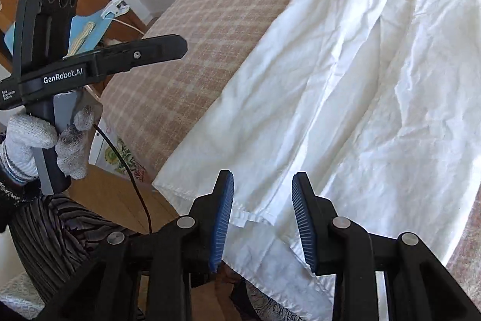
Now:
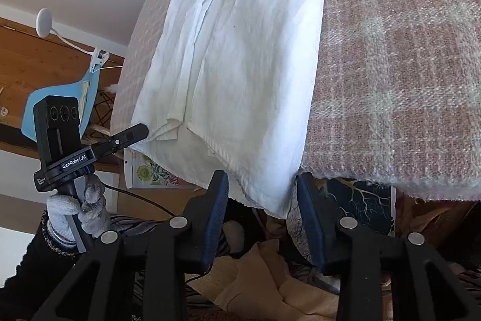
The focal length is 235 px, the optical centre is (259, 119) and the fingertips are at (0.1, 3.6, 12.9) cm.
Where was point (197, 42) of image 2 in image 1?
[316, 127]
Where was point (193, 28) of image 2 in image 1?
[315, 108]
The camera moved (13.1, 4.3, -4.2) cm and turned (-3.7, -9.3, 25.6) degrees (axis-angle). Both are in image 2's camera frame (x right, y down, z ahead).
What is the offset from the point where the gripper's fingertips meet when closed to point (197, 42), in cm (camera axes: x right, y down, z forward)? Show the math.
Match in image 1: (316, 127)
Lens distortion: small
With the camera's turn undone = (316, 127) rotated by (3.7, 9.3, -25.6) degrees = (352, 77)
Disparity in x = 352 − 197 = 155 px
Pixels from centre = 352 − 259 = 93 px
Depth = (focal length × move right − pixels from centre × move ahead) ÷ disparity = (235 × 13.1 − 93 × (-4.2)) ÷ 155 = (3078.5 − (-390.6)) ÷ 155 = 3469.1 ÷ 155 = 22.4 cm
Right of the camera ≈ -6.3 cm
Down from the camera ≈ -7.8 cm
From the fingertips = (right, down, depth) − fingertips = (-6.3, -7.8, 22.4) − (0.1, 3.6, 12.9) = (-6.4, -11.4, 9.5) cm
Would the fingertips close on that exact spot? no
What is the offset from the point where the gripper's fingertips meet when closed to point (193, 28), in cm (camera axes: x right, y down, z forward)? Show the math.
Match in image 1: (315, 108)
Lens distortion: small
With the camera's turn undone = (315, 108) rotated by (3.7, 9.3, -25.6) degrees = (342, 59)
Disparity in x = 342 − 193 = 149 px
Pixels from centre = 342 − 259 = 83 px
Depth = (focal length × move right − pixels from centre × move ahead) ÷ disparity = (235 × 13.1 − 83 × (-4.2)) ÷ 149 = (3078.5 − (-348.6)) ÷ 149 = 3427.1 ÷ 149 = 23.0 cm
Right of the camera ≈ -7.0 cm
Down from the camera ≈ -9.7 cm
From the fingertips = (right, down, depth) − fingertips = (-7.0, -9.7, 23.0) − (0.1, 3.6, 12.9) = (-7.1, -13.3, 10.1) cm
Would the fingertips close on that exact spot? no
